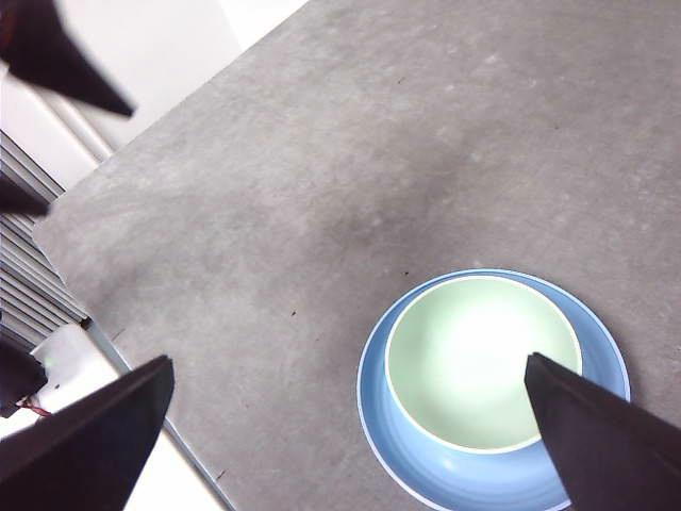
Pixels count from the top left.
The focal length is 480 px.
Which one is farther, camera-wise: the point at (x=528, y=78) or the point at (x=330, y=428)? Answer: the point at (x=528, y=78)
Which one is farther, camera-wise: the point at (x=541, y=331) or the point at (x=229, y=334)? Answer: the point at (x=229, y=334)
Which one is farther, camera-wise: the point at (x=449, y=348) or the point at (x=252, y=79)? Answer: the point at (x=252, y=79)
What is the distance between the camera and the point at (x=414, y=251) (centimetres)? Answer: 49.1 cm
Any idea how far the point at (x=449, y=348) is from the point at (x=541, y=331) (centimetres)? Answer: 7.6 cm
